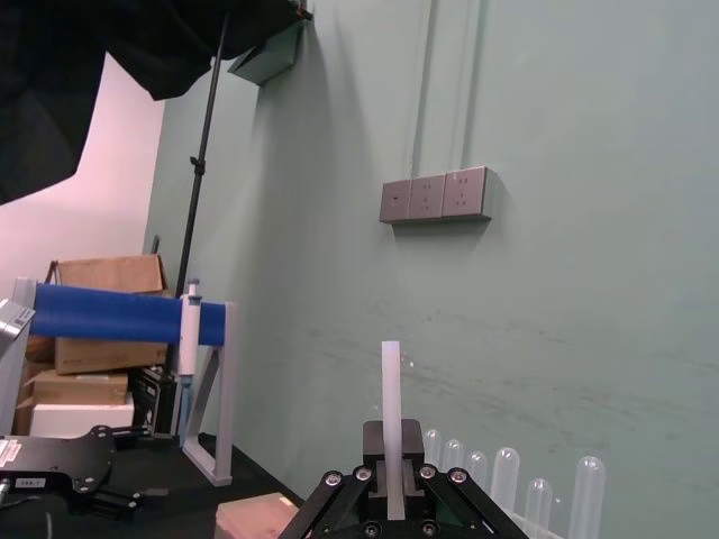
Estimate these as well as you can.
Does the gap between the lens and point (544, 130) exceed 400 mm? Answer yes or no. Yes.
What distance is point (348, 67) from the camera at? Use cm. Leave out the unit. 119.3
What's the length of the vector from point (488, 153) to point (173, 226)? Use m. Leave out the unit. 1.786
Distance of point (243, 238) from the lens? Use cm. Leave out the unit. 155.1
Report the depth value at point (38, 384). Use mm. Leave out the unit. 1537
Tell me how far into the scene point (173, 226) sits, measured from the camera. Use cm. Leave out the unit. 216.9
